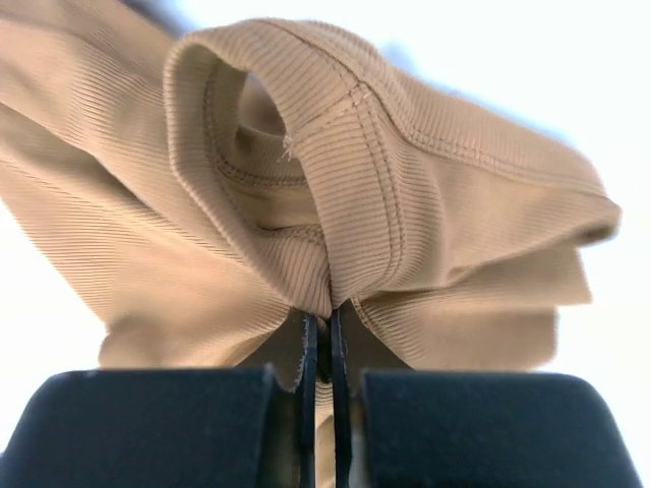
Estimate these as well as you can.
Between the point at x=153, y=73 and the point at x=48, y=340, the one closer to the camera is the point at x=153, y=73.
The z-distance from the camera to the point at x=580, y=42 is 15.7 cm.
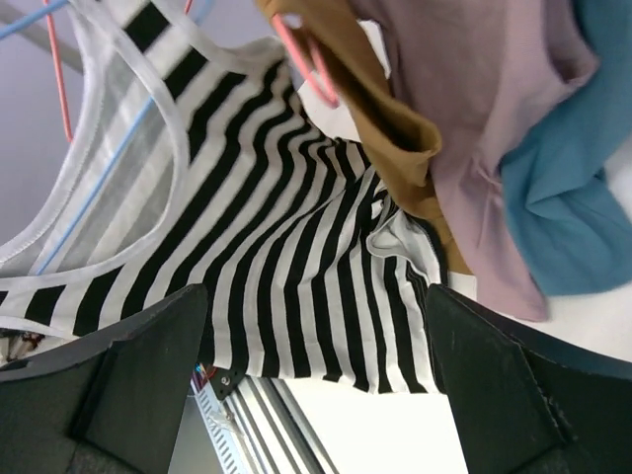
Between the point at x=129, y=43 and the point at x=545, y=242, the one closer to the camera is the point at x=129, y=43.
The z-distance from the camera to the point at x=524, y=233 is 40.1 cm.
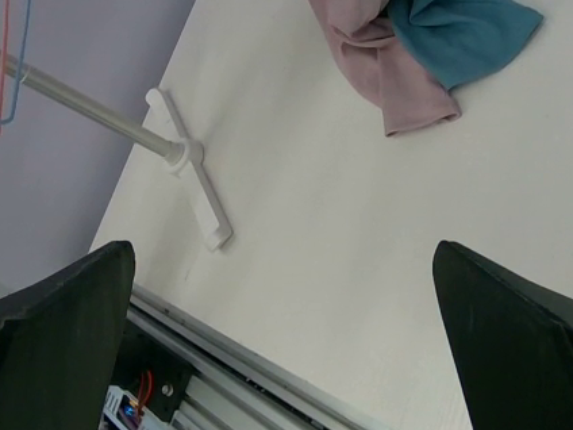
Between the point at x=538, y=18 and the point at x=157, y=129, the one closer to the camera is the point at x=538, y=18.
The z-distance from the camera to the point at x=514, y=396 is 9.9 cm.
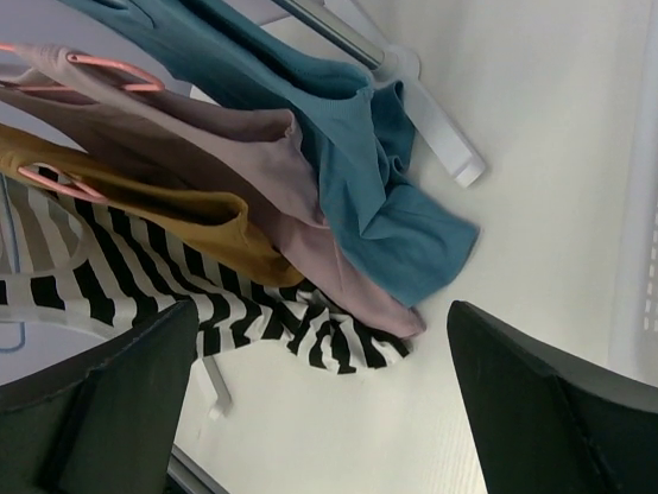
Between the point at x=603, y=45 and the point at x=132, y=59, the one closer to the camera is the point at x=603, y=45.
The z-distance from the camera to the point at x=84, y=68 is 29.4 cm.
